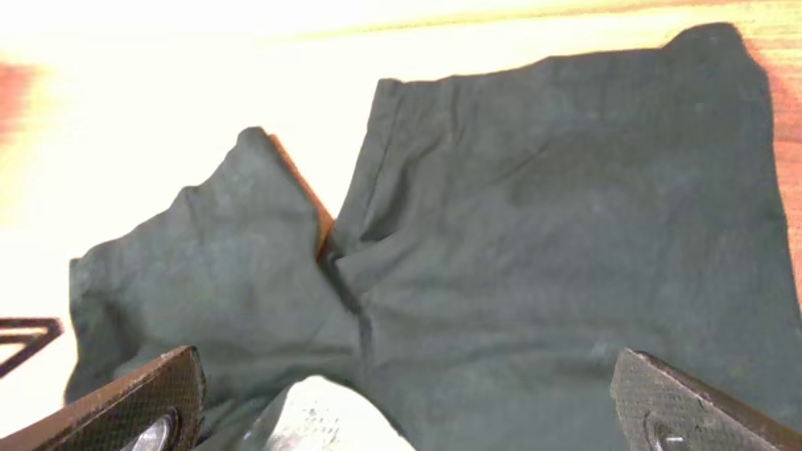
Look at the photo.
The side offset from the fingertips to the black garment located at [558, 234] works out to 9 centimeters right.
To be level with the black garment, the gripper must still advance 19 centimeters.
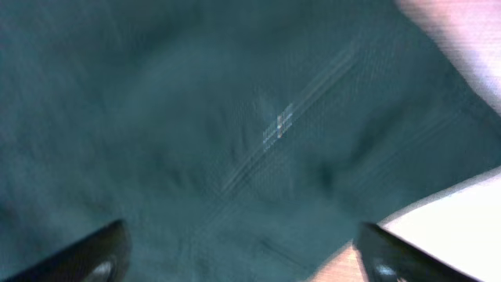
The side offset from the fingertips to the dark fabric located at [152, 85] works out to 7 centimeters left.
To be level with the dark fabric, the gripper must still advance 10 centimeters.
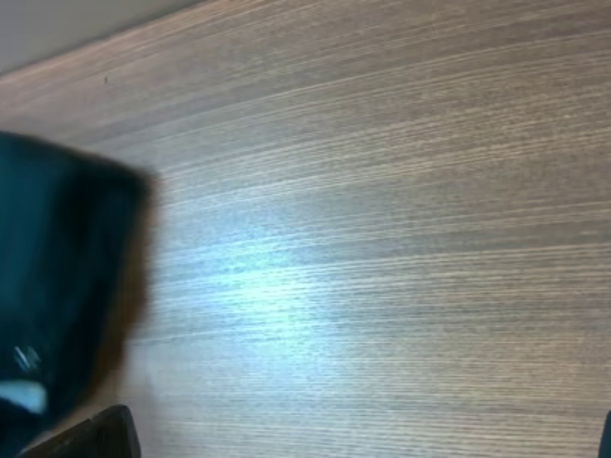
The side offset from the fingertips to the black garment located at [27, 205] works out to 28 centimeters left.
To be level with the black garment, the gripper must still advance 28 centimeters.
